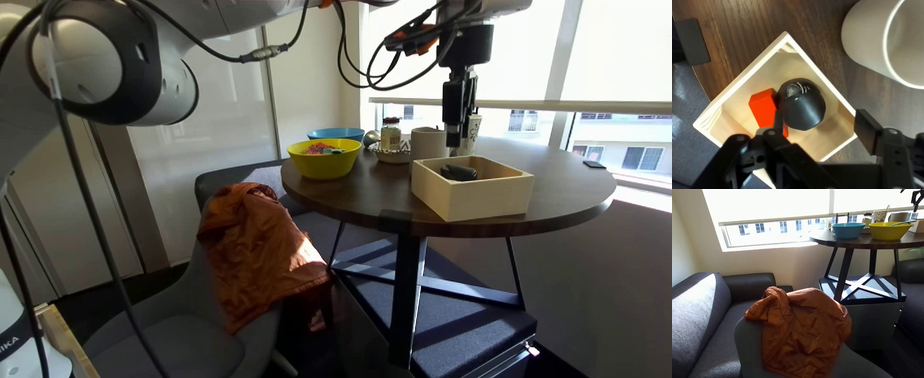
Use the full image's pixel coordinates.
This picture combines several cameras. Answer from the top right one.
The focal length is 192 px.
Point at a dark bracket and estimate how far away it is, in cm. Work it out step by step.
Location: (692, 41)
Edges: (681, 45), (703, 38)
Span in the image = sqrt((703 - 681)^2 + (45 - 38)^2) = 23 px
True span ≈ 2.7 cm
Depth = focal length * true span / span in the image = 192 * 2.7 / 23 = 22.5 cm
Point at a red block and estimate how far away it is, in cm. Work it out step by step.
Location: (763, 106)
Edges: (750, 108), (775, 107)
Span in the image = sqrt((775 - 750)^2 + (108 - 107)^2) = 25 px
True span ≈ 3.1 cm
Depth = focal length * true span / span in the image = 192 * 3.1 / 25 = 23.8 cm
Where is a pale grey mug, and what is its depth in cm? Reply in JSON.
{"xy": [865, 44], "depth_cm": 16.3}
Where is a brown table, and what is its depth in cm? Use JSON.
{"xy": [742, 31], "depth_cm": 22.3}
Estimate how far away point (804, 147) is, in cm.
26.3
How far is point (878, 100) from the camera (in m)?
0.267
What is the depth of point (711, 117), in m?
0.210
